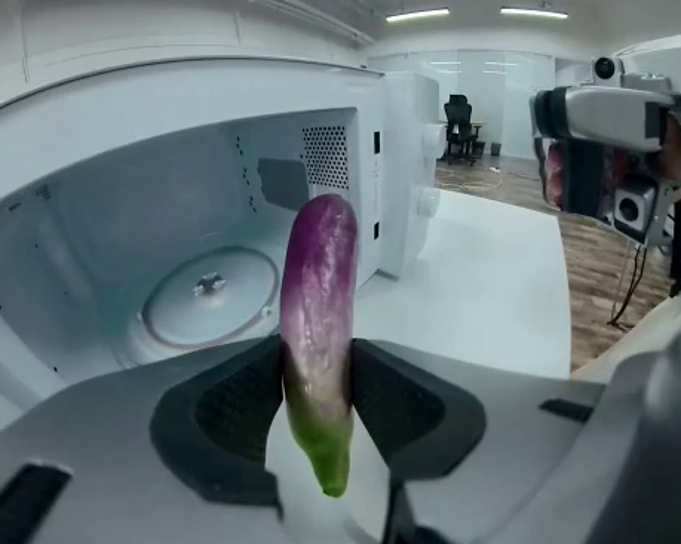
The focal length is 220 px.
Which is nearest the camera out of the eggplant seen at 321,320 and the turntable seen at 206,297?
The eggplant, it seems.
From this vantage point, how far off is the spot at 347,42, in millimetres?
About 3458 millimetres from the camera.
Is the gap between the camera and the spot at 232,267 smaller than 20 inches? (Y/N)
Y
